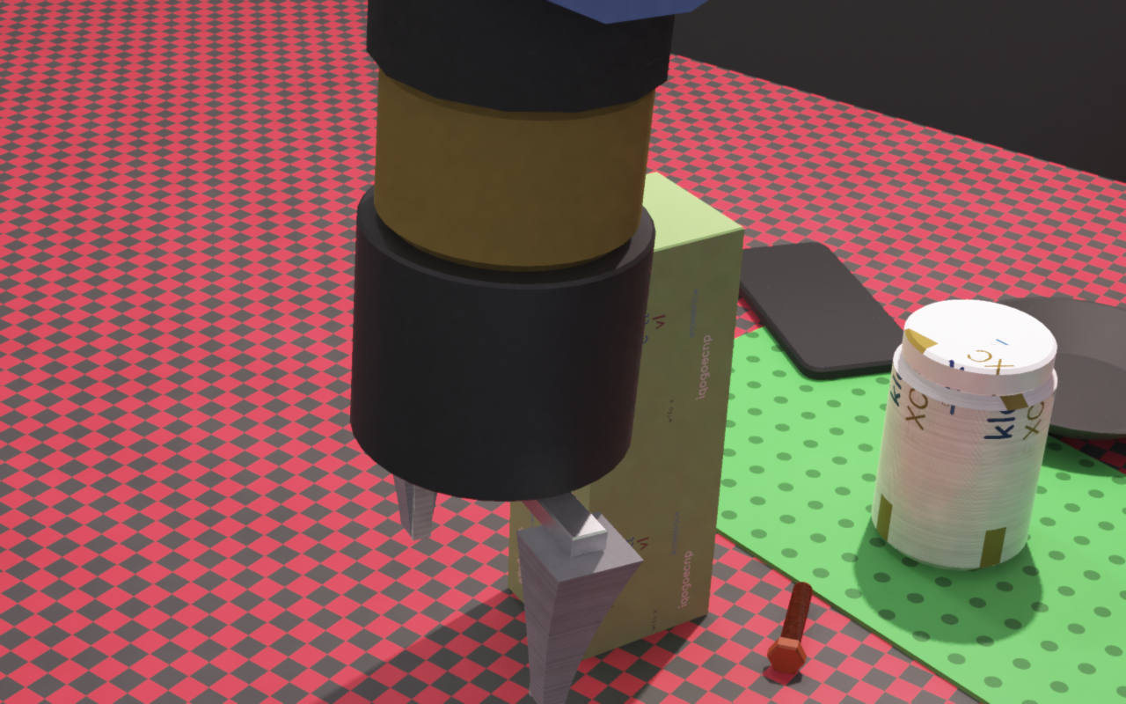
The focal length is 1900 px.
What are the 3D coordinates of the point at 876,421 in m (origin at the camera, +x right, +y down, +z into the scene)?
(0.177, 0.040, 1.073)

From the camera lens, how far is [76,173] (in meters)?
1.33

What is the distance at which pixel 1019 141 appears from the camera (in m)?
3.42

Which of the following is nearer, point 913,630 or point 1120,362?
point 913,630

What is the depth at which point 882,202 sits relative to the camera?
1338 millimetres

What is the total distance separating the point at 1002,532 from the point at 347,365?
15.46 inches

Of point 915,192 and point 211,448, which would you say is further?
point 915,192

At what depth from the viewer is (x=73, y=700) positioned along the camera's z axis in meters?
0.84

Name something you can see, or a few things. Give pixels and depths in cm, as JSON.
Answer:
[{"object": "phone", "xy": [818, 311], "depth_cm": 116.9}, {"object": "bolt", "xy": [792, 634], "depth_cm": 88.5}]

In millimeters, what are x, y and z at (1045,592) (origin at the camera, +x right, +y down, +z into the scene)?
(238, 119, 938)

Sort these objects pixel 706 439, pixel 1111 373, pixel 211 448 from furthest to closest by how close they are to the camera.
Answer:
1. pixel 1111 373
2. pixel 211 448
3. pixel 706 439

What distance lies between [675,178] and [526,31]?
0.97 m

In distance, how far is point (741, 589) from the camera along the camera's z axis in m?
0.94

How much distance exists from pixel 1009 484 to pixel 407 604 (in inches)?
11.71

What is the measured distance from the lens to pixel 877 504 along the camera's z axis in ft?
3.17

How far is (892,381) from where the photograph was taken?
93.5 cm

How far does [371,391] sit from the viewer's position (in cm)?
45.9

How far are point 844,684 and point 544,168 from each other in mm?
513
